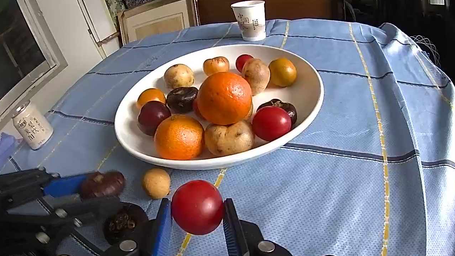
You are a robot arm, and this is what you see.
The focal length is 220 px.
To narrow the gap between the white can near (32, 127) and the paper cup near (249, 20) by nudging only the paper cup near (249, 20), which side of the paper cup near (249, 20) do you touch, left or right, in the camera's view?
right
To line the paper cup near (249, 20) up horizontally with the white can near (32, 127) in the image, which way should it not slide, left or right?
right
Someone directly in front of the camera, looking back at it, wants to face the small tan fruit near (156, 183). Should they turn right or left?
right
